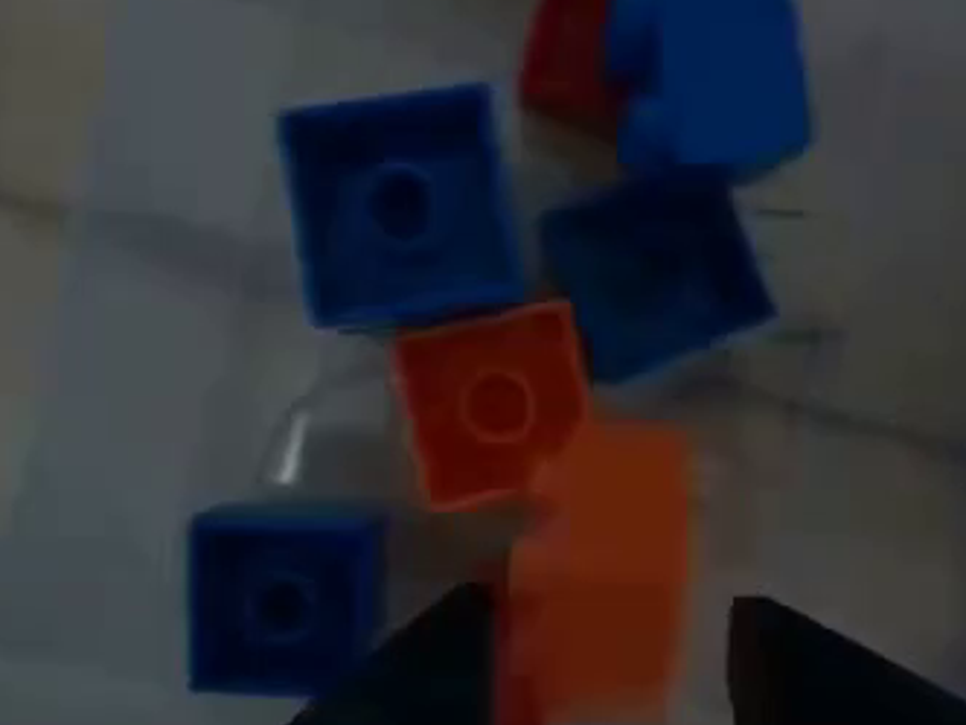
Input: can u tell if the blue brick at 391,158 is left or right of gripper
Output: Left
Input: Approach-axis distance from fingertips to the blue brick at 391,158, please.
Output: 55mm
